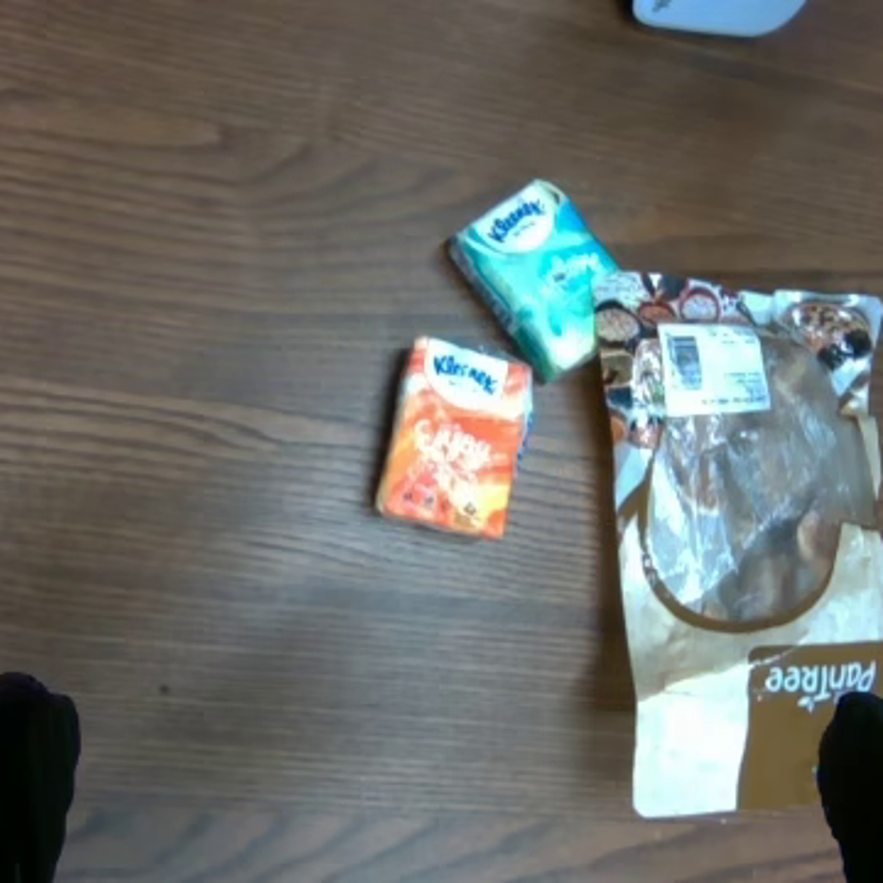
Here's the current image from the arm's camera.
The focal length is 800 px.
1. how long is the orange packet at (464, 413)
approximately 0.072 metres
